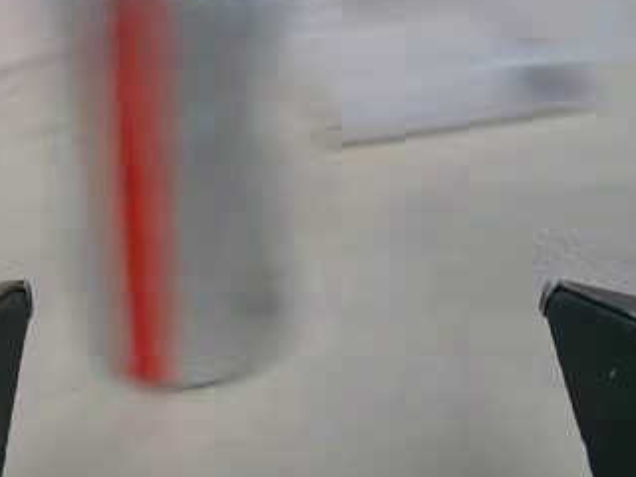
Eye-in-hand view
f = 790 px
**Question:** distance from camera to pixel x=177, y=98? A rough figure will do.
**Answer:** Somewhere near 13 cm.

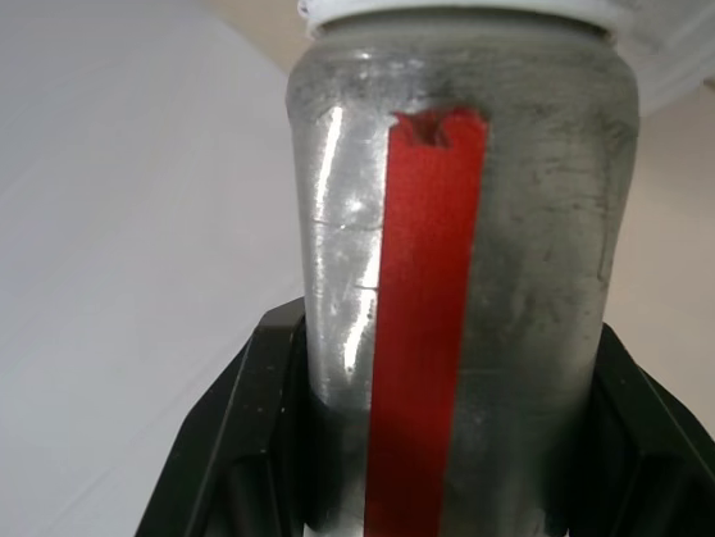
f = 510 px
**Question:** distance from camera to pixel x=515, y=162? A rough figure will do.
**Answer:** Somewhere near 5 cm.

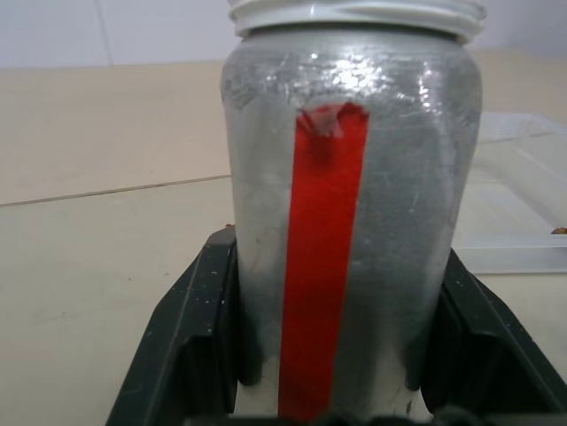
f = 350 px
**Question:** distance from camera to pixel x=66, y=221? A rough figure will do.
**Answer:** Somewhere near 19 cm.

